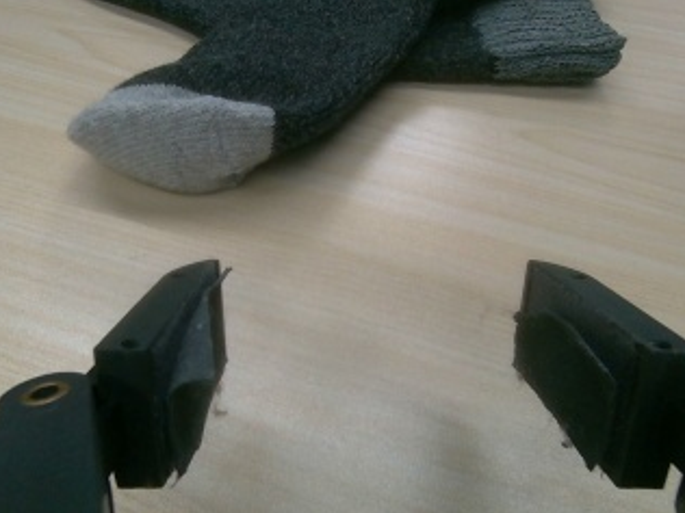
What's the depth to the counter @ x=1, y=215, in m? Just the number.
0.163
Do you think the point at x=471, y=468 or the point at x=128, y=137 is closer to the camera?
point at x=471, y=468
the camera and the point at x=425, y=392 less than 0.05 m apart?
no
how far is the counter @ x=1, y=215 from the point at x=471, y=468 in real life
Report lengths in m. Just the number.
0.173
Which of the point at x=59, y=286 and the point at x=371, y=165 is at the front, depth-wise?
point at x=59, y=286
